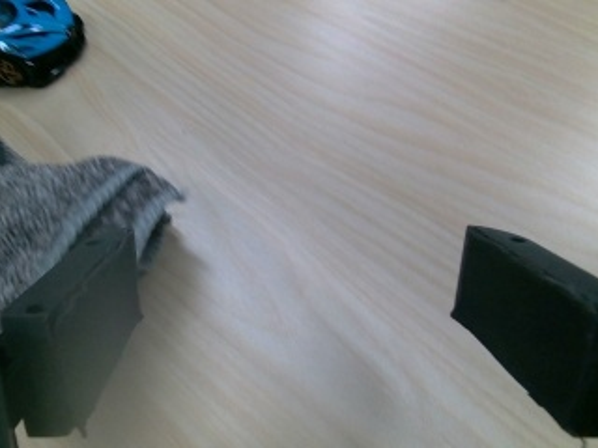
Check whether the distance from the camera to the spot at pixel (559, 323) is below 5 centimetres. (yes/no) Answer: No
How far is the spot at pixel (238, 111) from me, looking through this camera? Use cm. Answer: 21.5 centimetres from the camera.
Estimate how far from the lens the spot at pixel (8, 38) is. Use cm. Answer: Its depth is about 21.2 centimetres.
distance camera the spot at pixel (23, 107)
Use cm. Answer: I'd estimate 21.2 centimetres.
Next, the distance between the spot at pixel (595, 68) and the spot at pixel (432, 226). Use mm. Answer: My estimate is 148 millimetres.
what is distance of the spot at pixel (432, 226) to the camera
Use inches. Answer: The spot at pixel (432, 226) sits about 7.2 inches away.
